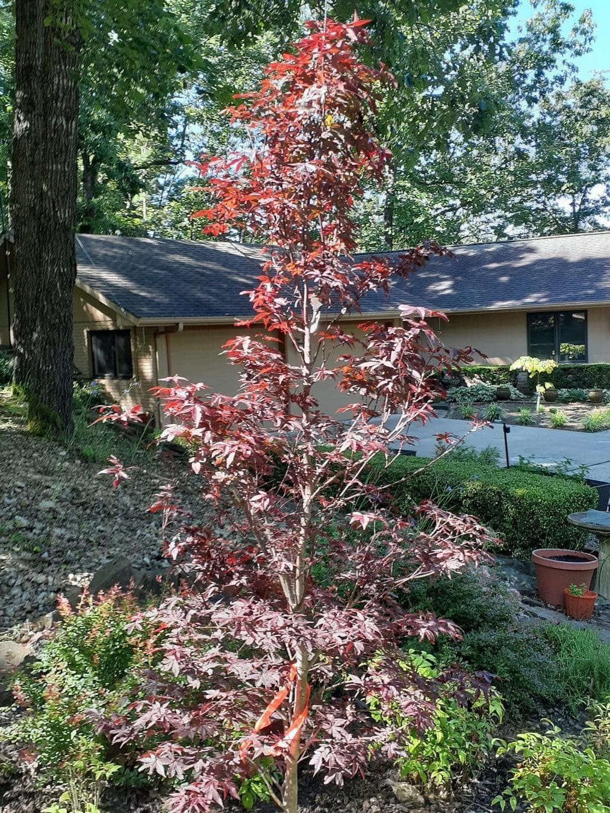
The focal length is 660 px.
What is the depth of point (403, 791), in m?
3.162
